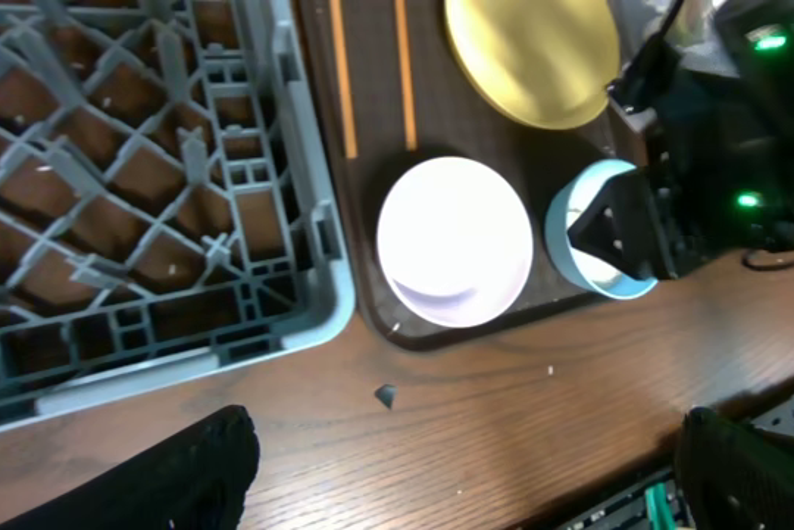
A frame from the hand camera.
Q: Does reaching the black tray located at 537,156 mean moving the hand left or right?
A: right
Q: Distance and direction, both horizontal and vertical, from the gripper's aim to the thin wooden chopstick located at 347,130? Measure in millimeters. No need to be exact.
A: left by 83 millimeters; up by 7 millimeters
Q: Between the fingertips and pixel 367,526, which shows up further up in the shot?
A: the fingertips
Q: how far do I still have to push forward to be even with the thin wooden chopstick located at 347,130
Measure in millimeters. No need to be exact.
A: 288 millimeters
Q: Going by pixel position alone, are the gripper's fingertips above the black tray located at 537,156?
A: no
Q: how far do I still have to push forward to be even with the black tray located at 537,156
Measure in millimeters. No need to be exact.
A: 359 millimeters
